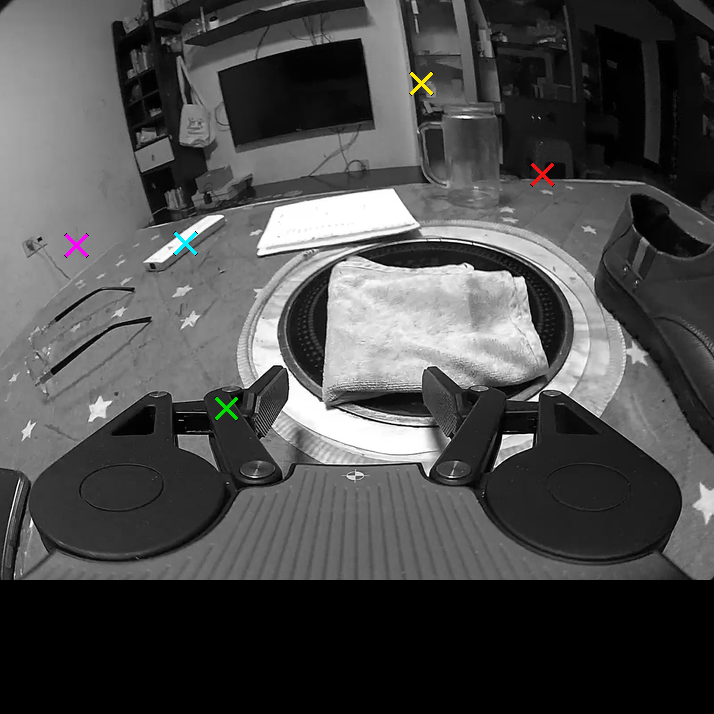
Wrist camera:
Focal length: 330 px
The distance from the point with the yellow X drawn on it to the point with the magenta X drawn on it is 87 in.
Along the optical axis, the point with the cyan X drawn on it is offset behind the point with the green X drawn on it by 14 in.
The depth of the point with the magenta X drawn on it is 55 in.
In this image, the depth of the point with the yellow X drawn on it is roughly 65 in.
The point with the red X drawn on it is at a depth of 73 in.
